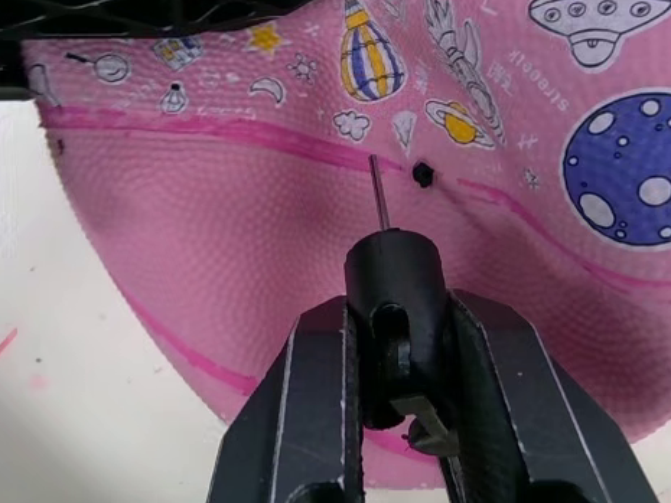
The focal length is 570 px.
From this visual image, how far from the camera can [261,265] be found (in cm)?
13.7

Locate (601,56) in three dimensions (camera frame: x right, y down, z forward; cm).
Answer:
(3.8, -2.8, 8.1)

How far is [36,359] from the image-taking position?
0.225 meters

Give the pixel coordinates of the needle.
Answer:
[378, 190]

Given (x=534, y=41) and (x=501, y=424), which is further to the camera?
(x=534, y=41)

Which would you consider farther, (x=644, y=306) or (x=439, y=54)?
(x=439, y=54)

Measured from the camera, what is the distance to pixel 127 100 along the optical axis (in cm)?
13.7

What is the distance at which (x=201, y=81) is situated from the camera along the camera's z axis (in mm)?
139

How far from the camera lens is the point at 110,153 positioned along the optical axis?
0.138 meters

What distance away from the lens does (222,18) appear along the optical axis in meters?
0.135

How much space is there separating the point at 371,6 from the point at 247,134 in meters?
0.043

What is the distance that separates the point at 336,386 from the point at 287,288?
6.9cm

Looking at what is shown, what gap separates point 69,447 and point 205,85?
0.154 metres

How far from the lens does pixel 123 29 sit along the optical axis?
5.04 inches

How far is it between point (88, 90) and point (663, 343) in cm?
13.0

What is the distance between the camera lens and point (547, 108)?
88 mm

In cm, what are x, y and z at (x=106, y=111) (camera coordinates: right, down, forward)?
(-5.5, -3.3, 13.7)

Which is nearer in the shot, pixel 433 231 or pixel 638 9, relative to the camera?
pixel 638 9
